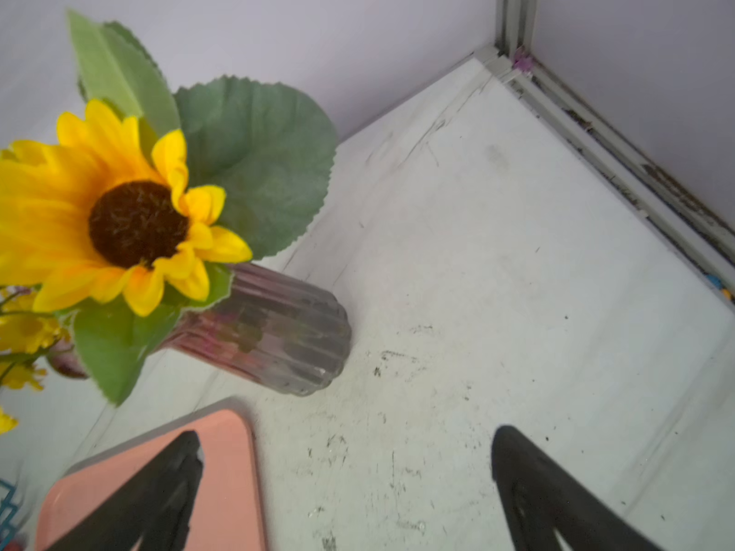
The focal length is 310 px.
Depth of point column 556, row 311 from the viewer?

Approximately 27.3 cm.

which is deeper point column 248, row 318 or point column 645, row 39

Point column 645, row 39.

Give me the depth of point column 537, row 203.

Approximately 30.7 cm.

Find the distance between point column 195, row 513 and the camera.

Approximately 30.3 cm.

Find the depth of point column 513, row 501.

Approximately 8.9 cm.

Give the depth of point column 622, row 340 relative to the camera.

Approximately 25.4 cm.

